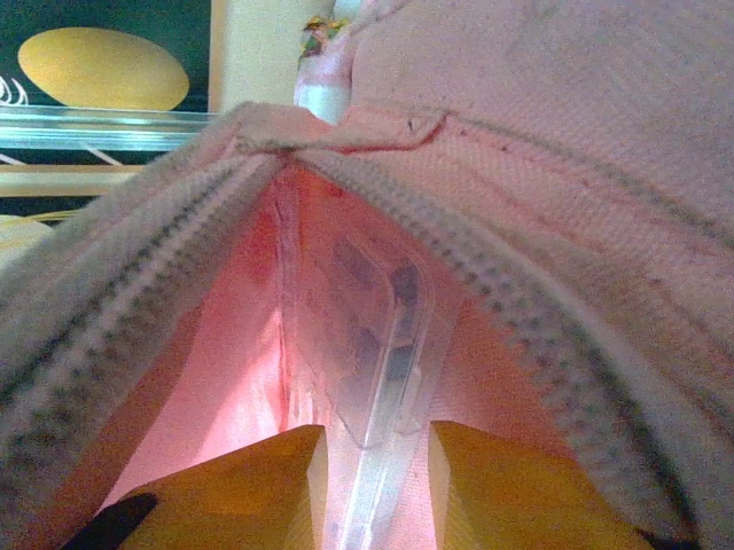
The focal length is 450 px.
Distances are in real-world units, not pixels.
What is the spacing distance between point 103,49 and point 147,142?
0.142 meters

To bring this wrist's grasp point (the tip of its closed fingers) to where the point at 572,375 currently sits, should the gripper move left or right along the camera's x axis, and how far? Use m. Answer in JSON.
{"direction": "right", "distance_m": 0.031}

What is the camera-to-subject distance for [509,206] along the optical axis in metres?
0.092

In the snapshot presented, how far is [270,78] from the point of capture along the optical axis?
0.596 meters

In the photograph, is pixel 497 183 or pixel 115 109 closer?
pixel 497 183

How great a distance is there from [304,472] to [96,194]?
2.193ft

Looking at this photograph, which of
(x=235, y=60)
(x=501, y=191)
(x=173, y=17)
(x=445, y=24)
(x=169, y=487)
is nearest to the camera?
(x=169, y=487)

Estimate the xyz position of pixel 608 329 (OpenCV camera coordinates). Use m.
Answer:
(0.039, 0.008, 0.073)

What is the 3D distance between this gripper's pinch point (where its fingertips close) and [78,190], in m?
0.664

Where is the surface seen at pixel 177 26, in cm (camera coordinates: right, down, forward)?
(-20.9, -27.9, 49.5)

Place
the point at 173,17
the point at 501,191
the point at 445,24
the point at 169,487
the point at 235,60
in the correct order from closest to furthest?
1. the point at 169,487
2. the point at 501,191
3. the point at 445,24
4. the point at 173,17
5. the point at 235,60

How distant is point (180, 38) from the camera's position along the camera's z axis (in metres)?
0.512

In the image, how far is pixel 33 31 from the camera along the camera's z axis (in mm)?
478

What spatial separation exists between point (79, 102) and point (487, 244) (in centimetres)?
68.8

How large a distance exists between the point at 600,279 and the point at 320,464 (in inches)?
2.35

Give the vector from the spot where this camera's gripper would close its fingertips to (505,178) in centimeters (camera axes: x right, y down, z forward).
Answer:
(2.7, -5.6, 0.2)

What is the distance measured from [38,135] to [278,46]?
0.343 meters

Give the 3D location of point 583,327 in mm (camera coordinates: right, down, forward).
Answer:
(35, 8, 72)

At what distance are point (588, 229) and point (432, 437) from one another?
0.047 meters

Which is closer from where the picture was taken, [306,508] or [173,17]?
[306,508]

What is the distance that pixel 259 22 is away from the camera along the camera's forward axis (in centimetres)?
50.0

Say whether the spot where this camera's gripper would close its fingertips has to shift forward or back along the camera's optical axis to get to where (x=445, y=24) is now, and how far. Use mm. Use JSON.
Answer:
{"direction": "forward", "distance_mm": 25}

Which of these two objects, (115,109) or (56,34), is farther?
(115,109)

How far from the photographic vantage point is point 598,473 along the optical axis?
0.069m

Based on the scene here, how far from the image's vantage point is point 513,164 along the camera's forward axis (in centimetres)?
9.5

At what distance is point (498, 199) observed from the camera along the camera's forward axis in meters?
0.094

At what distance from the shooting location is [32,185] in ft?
1.933
